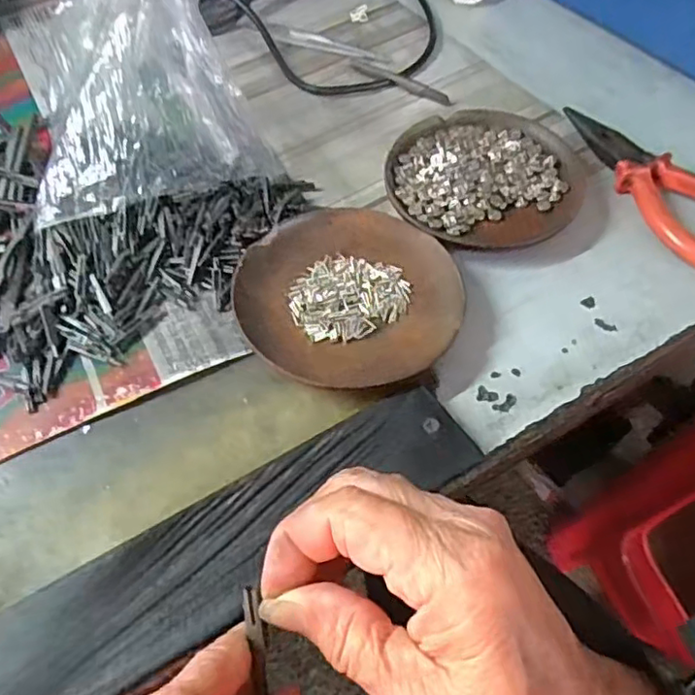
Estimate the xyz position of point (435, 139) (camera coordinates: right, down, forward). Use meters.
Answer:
(0.055, -0.130, 0.389)

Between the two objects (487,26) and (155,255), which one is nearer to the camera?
(155,255)

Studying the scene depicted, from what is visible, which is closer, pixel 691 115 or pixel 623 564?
pixel 691 115

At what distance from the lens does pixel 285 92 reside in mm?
442

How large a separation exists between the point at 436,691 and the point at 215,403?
173 mm

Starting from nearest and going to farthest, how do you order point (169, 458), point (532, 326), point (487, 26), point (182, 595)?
point (182, 595) < point (169, 458) < point (532, 326) < point (487, 26)

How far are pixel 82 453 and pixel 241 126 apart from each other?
0.705 ft

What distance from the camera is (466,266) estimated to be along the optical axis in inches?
13.48

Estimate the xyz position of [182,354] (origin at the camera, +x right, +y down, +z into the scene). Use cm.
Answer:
(-8.4, 0.4, 31.4)

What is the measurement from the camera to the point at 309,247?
342 mm

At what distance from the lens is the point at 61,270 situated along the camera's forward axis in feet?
1.113

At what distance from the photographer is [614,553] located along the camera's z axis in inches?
28.92

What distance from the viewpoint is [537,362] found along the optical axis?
31.2 centimetres

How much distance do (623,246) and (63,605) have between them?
32.9 centimetres

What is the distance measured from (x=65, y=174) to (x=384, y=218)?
17.9 cm

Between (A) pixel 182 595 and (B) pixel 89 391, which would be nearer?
(A) pixel 182 595

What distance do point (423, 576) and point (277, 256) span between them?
211 mm

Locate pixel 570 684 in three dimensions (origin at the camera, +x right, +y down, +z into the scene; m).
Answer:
(0.061, 0.092, 0.169)

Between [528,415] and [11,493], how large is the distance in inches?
9.43

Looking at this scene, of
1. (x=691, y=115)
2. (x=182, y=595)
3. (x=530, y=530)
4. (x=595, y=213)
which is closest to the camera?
(x=182, y=595)

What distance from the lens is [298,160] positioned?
0.405m

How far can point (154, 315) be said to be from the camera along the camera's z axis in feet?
1.080

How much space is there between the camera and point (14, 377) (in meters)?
0.309
